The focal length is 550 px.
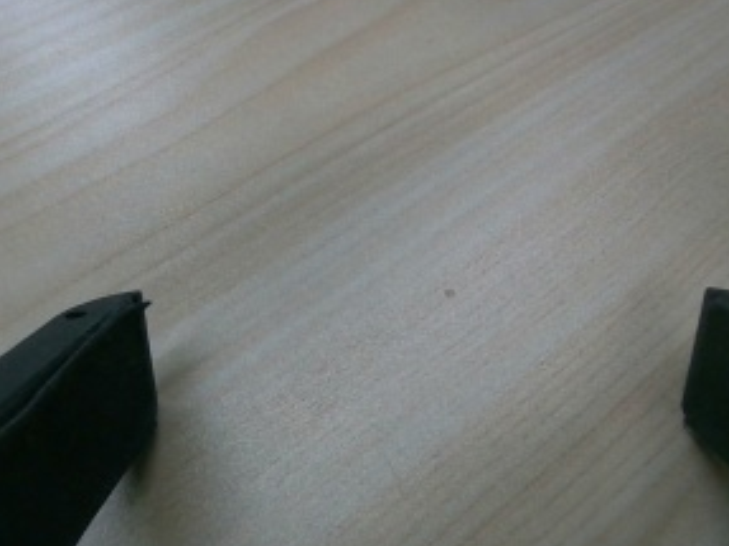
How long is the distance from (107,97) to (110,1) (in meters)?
0.04

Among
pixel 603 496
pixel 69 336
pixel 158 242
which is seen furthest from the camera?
pixel 158 242

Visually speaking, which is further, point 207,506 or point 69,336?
point 207,506

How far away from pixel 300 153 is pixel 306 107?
0.01 m

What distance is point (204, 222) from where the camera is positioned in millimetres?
116

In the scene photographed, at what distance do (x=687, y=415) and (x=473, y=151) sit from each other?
6.8cm

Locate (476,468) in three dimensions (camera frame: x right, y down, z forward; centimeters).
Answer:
(1.9, 3.3, 9.4)

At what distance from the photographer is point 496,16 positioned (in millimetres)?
144

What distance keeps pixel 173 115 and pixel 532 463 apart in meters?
0.11

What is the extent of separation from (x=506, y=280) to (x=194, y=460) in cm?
6.7

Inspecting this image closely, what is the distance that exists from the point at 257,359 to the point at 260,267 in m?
0.02

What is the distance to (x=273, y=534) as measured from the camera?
0.09 metres

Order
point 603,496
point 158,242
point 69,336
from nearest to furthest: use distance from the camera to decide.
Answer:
point 69,336
point 603,496
point 158,242

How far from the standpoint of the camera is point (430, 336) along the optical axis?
4.12 inches

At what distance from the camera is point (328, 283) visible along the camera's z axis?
11.0 cm

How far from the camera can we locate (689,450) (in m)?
0.10

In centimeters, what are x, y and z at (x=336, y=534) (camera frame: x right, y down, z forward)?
(-0.4, 4.2, 9.0)

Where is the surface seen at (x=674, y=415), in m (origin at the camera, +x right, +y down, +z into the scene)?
(0.056, 0.025, 0.097)

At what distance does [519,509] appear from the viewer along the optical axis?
9.1cm

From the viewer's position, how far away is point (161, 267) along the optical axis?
0.11m

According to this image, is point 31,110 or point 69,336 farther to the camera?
point 31,110

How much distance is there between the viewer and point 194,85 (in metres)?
0.13

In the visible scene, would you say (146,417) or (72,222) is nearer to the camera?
(146,417)
